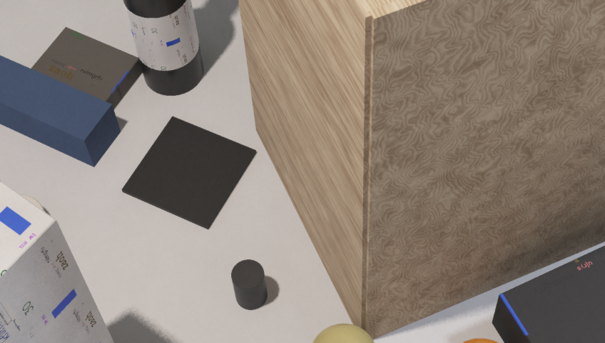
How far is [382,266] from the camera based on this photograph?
79.1 centimetres

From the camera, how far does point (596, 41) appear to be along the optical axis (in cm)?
65.9

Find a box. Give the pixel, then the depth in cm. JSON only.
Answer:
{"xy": [90, 66], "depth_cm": 103.9}

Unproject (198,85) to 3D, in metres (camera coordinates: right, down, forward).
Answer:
(-0.102, -0.084, 1.049)

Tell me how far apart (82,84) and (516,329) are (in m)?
0.469

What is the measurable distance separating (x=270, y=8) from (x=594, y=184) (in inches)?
11.38

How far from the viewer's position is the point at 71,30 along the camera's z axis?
1064 mm

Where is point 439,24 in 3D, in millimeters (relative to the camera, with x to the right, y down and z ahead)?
(74, -79, 577)

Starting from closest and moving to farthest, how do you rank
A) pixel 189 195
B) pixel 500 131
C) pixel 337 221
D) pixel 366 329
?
pixel 500 131 → pixel 337 221 → pixel 366 329 → pixel 189 195

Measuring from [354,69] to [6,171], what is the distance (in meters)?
0.507

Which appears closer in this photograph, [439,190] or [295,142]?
[439,190]

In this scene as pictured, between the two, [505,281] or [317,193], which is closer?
[317,193]

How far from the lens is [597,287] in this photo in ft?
2.801

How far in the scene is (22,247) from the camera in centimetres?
65.1

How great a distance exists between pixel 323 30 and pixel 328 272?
0.334 meters

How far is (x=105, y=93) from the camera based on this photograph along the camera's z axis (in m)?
1.020

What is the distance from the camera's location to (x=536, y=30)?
62.1cm

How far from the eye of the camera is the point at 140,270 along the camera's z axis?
94.2 cm
